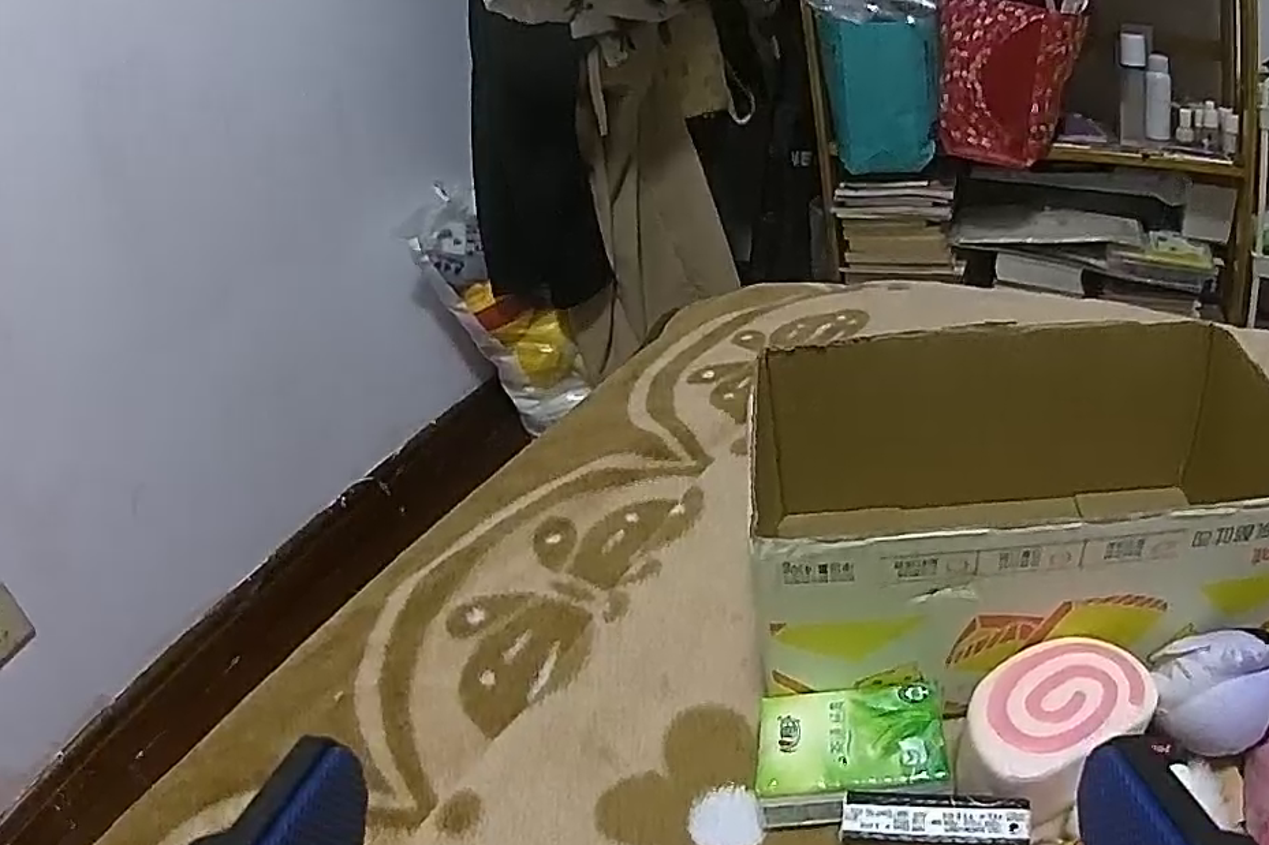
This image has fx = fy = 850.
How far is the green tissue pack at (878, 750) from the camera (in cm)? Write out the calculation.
True span ≈ 7.3 cm
Endpoints: (757, 765), (945, 743)
Span in the image = √((945 - 757)² + (765 - 743)²) = 189 px
Distance from the camera = focal length · true span / span in the image = 850 · 7.3 / 189 = 32.8 cm
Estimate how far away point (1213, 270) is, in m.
1.142
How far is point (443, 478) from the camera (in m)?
1.443
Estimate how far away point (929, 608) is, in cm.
31.0
